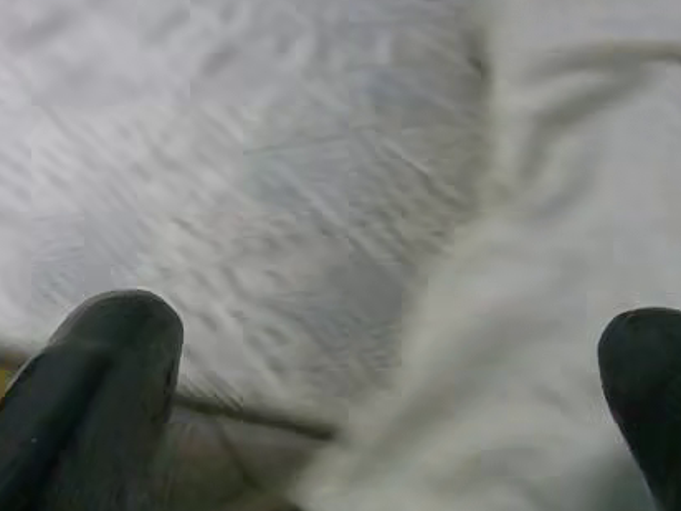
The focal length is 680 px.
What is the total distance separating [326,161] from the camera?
49.4 centimetres

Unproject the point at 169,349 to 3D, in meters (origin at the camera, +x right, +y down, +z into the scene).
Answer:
(-0.024, 0.013, 0.096)

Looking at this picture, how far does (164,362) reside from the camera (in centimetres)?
9.3

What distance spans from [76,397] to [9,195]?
1.246 ft

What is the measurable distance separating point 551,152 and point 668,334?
0.175 m

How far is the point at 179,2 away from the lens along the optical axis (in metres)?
0.736

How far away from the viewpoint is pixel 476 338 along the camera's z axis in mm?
219

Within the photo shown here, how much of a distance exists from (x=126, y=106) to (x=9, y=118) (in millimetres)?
81

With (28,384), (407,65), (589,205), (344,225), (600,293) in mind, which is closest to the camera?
(28,384)

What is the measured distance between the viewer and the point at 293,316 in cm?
35.0

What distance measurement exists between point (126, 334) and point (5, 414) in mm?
19

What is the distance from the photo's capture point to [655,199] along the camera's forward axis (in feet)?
0.719

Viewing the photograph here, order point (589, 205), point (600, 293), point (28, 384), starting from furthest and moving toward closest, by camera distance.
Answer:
1. point (589, 205)
2. point (600, 293)
3. point (28, 384)

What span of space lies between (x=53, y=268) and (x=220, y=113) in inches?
8.68

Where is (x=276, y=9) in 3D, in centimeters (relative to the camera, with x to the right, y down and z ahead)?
(-7.1, -27.3, 76.2)

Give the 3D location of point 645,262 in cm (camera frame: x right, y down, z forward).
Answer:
(9.2, 0.2, 20.1)

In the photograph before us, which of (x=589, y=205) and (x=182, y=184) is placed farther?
(x=182, y=184)

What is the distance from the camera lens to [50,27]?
0.626m

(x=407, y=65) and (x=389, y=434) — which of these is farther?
(x=407, y=65)

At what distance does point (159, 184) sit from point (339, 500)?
275 millimetres

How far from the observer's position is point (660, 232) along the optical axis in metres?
0.208

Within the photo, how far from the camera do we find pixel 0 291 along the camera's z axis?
337mm

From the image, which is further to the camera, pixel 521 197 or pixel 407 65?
pixel 407 65
